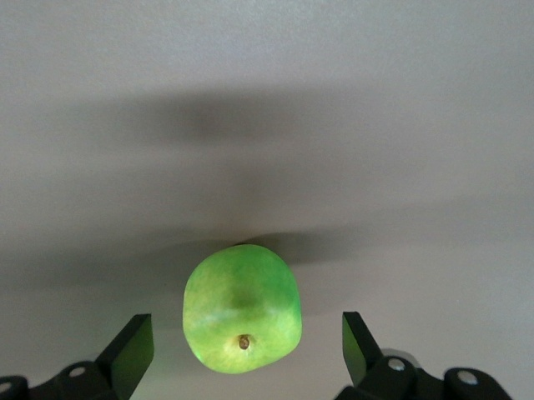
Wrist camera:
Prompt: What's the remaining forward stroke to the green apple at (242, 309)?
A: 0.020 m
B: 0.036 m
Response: A

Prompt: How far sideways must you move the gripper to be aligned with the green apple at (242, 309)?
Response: Left 0.004 m

